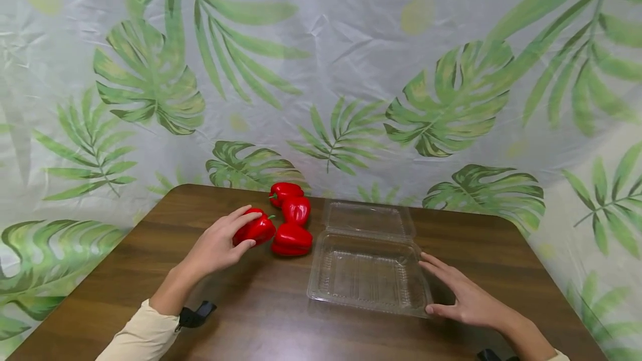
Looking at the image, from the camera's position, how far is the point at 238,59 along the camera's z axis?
469 millimetres

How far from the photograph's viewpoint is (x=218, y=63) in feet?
1.586

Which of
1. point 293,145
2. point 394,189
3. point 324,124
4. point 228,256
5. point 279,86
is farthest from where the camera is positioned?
point 394,189

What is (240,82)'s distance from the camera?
0.499 m

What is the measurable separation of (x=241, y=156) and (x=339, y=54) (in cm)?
36.7

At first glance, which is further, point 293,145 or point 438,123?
point 293,145

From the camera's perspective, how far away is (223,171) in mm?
693

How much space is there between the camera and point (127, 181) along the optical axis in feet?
1.858

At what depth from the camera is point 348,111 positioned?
1.693ft

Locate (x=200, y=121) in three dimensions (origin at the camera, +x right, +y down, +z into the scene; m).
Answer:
(-0.281, -0.162, 0.587)

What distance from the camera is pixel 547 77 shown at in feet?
1.372

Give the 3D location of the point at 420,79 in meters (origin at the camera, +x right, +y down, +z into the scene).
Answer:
(0.194, -0.211, 0.450)

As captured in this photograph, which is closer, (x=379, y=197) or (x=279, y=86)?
(x=279, y=86)

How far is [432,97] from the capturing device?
47.6cm

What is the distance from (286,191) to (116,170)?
0.389m

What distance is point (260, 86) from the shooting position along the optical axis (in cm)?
49.6

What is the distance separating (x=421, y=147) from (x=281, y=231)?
1.259ft

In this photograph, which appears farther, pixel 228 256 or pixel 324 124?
pixel 324 124

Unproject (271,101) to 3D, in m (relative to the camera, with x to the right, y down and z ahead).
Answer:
(-0.095, -0.190, 0.516)

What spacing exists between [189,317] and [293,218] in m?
0.291

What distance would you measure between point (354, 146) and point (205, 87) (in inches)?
14.15

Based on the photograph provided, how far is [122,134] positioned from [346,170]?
20.73 inches

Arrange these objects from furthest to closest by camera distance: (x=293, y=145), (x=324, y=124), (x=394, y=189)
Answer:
(x=394, y=189) > (x=293, y=145) > (x=324, y=124)
